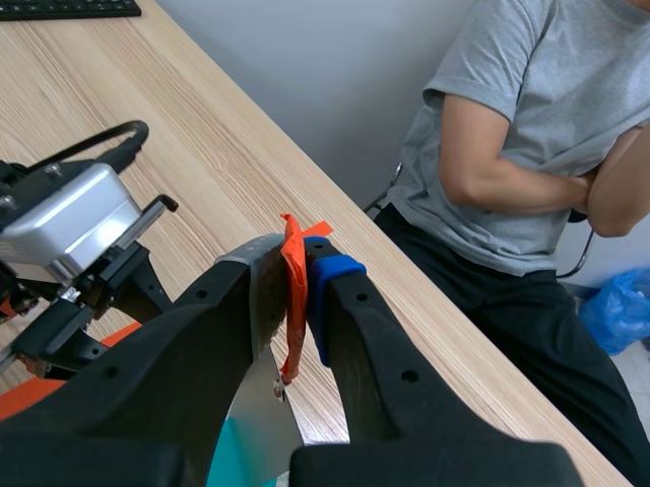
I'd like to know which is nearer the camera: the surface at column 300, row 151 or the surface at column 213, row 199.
the surface at column 213, row 199
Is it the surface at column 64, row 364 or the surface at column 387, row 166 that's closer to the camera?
the surface at column 64, row 364
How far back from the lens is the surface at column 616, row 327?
around 1488 millimeters
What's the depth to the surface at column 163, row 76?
around 584 millimeters
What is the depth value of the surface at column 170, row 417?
around 71 millimeters
